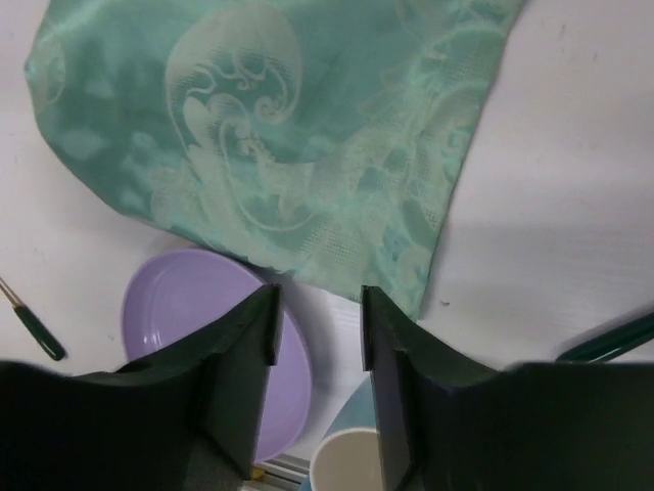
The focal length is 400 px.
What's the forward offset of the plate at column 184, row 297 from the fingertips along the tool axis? 111 millimetres in the pointing direction.
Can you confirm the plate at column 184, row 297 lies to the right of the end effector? nope
